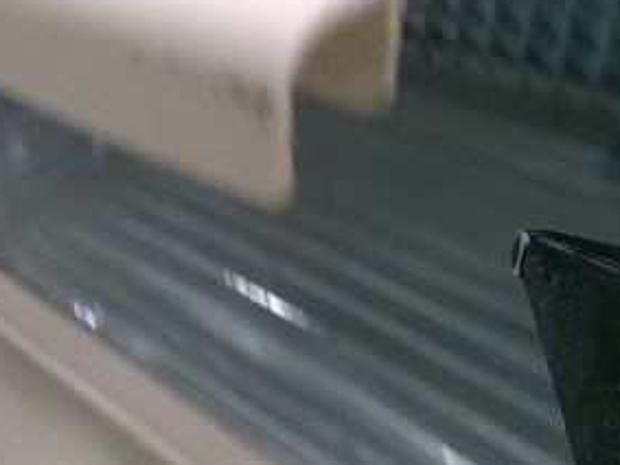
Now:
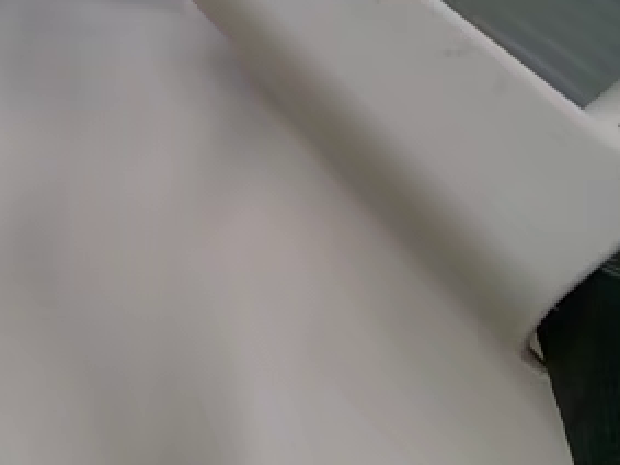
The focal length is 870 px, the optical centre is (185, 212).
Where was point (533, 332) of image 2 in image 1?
on the gripper
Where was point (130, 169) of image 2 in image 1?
out of view
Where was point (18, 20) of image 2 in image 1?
out of view
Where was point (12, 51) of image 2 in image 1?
out of view
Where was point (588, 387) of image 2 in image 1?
on the gripper
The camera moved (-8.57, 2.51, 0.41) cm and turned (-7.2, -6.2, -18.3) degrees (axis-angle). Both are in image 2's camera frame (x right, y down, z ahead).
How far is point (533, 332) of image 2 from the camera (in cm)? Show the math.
In image 1: it moves with the camera, so can't triangulate
Estimated depth ~ 9.0 cm
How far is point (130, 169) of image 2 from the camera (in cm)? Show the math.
In image 1: out of view, so can't triangulate
Estimated depth ~ 26.1 cm
